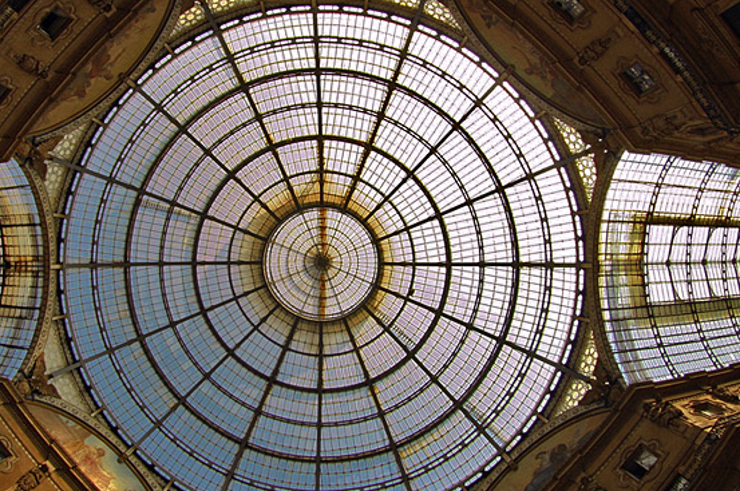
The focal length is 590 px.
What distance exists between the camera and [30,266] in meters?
28.8

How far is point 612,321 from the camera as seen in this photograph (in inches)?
1200

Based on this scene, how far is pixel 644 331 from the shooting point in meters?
31.4

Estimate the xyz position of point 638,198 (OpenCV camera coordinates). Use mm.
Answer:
(13217, -2249, 30638)

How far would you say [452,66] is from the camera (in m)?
29.0

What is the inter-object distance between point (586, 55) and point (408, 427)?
21916 mm

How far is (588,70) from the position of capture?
921 inches

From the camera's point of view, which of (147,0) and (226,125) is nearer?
(147,0)

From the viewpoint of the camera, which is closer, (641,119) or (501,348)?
(641,119)

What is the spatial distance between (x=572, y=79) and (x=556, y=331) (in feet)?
44.6

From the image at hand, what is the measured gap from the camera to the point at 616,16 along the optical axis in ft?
68.9

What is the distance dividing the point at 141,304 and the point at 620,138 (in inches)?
999

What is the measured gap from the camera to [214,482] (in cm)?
3205

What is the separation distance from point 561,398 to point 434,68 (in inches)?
698

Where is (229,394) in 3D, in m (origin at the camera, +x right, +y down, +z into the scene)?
(-8.47, 8.94, 34.27)

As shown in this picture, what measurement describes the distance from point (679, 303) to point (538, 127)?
13171mm

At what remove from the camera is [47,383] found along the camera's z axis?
2822 centimetres

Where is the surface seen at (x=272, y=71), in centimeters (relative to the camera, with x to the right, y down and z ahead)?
(-508, -887, 3030)

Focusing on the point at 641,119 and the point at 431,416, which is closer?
the point at 641,119

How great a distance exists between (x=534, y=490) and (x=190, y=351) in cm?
1992

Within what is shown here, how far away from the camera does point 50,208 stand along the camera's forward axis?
2785 centimetres
